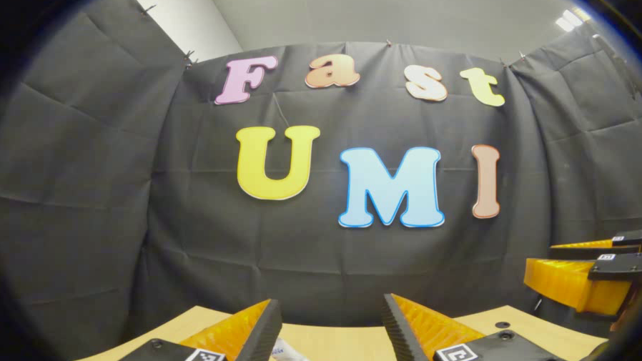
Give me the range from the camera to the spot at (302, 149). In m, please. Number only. 0.955
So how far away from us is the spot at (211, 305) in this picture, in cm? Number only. 80.2
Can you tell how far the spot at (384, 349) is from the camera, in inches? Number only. 18.3
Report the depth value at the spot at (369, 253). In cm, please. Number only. 81.5
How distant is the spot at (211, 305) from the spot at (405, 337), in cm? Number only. 105.4
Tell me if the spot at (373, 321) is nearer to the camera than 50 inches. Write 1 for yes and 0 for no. 1
